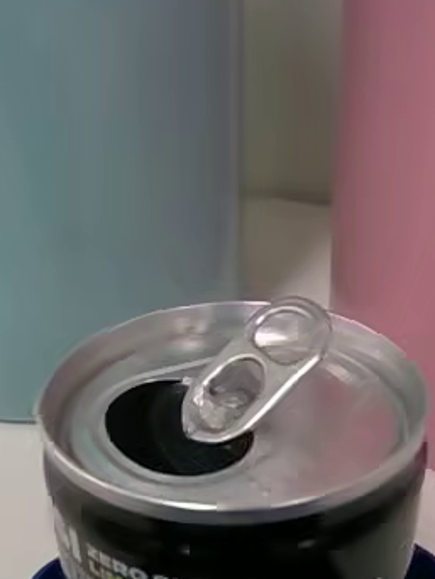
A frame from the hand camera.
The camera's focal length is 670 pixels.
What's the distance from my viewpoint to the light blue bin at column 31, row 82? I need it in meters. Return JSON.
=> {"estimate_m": 0.169}
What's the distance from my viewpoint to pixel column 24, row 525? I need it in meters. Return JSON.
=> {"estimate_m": 0.195}
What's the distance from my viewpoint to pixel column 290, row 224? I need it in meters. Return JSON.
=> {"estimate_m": 0.343}
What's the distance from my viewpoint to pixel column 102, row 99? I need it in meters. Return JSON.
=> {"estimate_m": 0.178}
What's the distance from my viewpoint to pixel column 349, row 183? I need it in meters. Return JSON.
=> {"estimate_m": 0.196}
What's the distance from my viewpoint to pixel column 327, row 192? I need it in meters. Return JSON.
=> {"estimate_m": 0.359}
